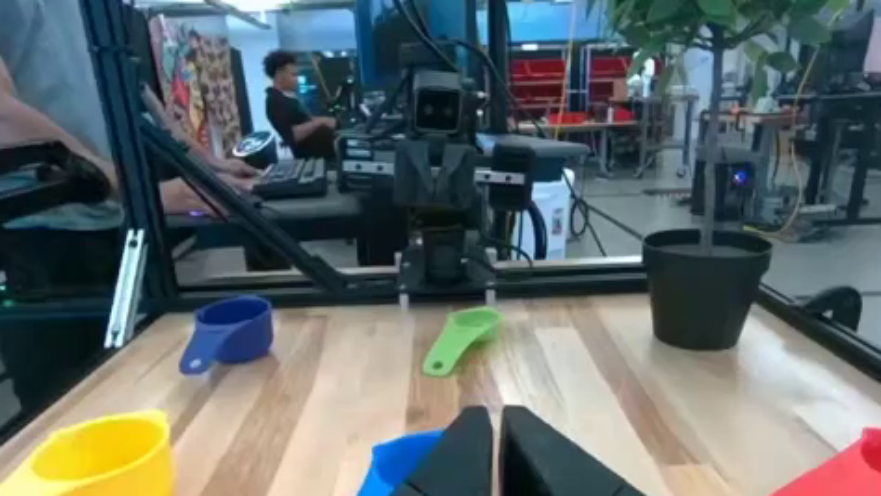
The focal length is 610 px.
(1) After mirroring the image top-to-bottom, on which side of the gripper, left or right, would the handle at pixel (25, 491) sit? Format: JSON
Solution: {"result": "left"}
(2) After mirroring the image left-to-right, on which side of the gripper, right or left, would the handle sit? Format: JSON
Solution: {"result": "right"}
